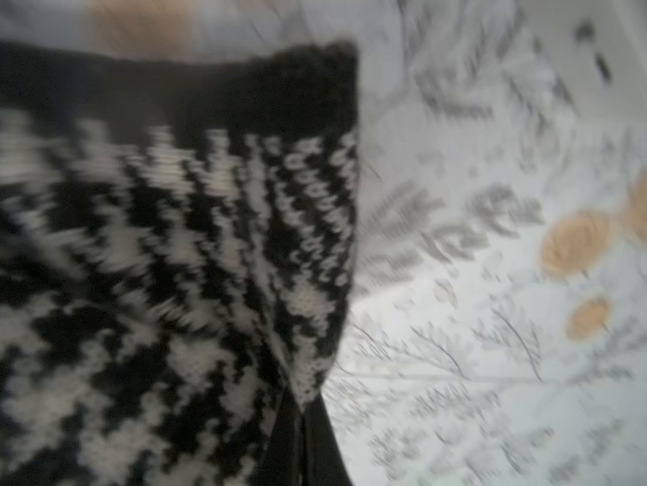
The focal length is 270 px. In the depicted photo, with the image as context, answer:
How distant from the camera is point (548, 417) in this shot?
0.157 m

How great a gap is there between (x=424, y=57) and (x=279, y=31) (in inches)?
1.87

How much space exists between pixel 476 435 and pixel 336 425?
7.8 cm

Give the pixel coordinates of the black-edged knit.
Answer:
(168,252)

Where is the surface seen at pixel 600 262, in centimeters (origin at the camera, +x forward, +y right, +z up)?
(12.8, 11.8, -0.8)

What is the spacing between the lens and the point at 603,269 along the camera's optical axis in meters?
0.129

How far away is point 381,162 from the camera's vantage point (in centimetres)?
10.0

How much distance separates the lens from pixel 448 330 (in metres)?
0.129

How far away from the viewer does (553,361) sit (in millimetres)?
144

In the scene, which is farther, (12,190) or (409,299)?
(409,299)

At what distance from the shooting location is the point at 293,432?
70 millimetres

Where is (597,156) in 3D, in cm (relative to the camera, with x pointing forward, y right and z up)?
(11.2, 10.3, 3.0)

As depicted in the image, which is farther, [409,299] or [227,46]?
[409,299]

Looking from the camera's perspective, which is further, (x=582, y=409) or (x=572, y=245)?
(x=582, y=409)

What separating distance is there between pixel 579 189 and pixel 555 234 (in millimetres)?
18

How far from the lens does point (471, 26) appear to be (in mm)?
91

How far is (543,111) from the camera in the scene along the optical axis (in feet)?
0.339

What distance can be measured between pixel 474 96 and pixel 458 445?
161mm
